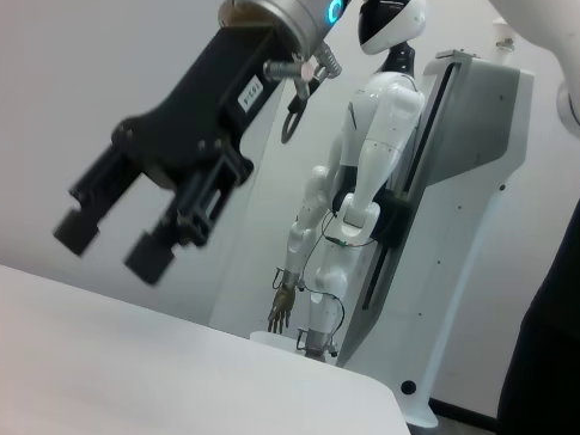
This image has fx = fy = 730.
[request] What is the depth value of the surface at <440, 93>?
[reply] Its depth is about 2.09 m.
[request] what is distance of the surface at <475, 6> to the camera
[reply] I'd estimate 2.73 m.
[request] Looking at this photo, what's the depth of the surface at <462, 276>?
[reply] About 2.12 m from the camera.
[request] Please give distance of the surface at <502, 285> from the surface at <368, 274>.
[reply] It comes to 1.00 m.
